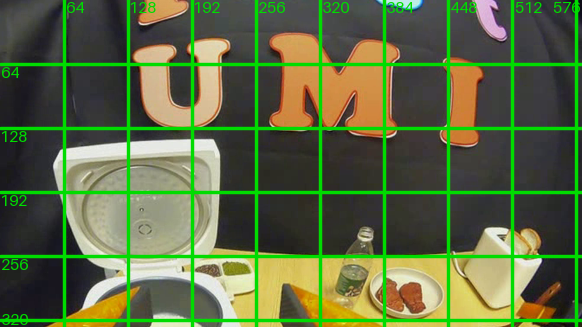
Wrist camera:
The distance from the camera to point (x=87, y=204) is 31.3 cm.
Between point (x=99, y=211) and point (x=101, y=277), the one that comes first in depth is point (x=99, y=211).
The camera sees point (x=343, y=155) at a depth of 73.1 cm.
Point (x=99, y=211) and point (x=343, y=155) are 59.0 cm apart.
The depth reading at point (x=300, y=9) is 64.0 cm.
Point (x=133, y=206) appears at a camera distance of 34.8 cm.
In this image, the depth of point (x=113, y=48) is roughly 76.1 cm.
